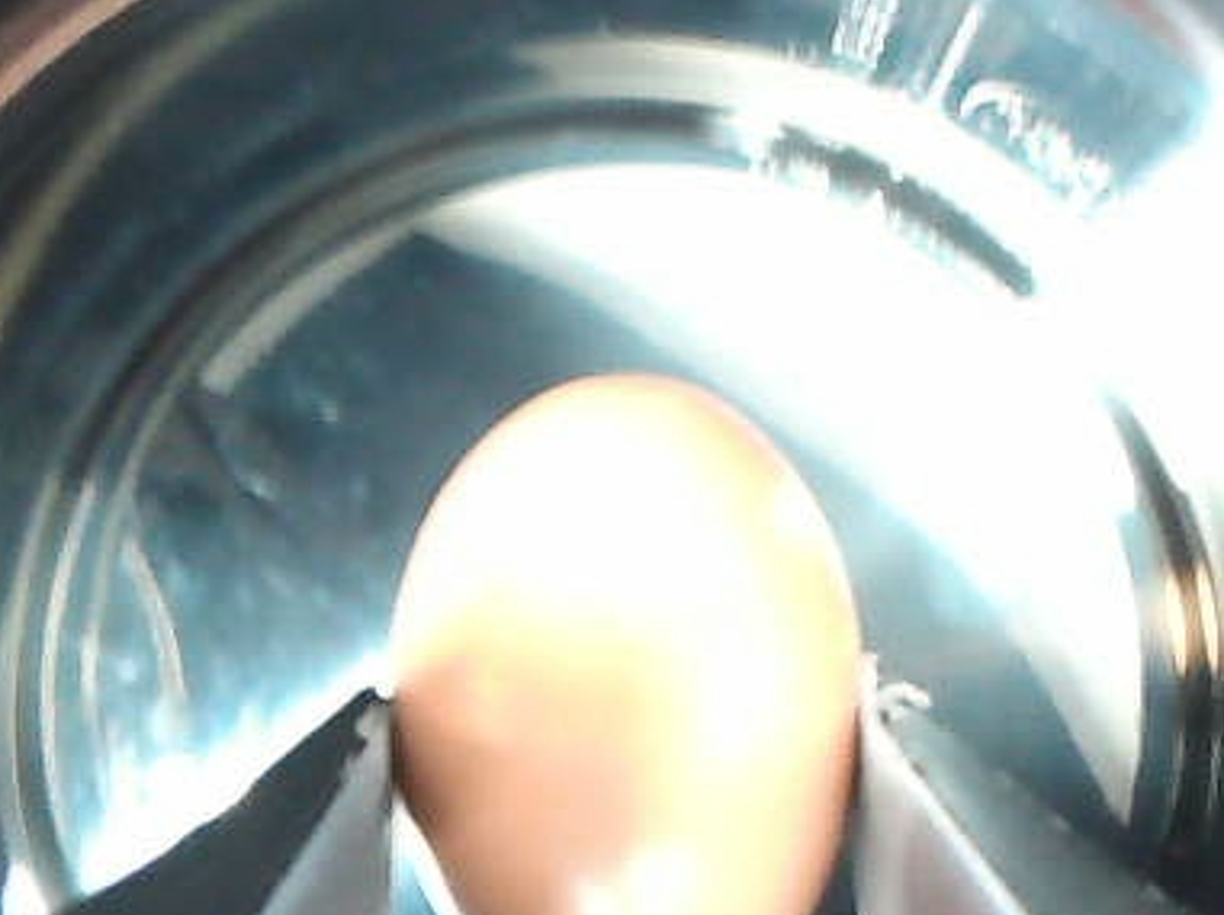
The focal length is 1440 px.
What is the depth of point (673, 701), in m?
0.12
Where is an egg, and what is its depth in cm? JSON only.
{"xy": [624, 624], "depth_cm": 11.9}
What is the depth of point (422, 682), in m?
0.12
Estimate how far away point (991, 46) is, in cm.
14.7
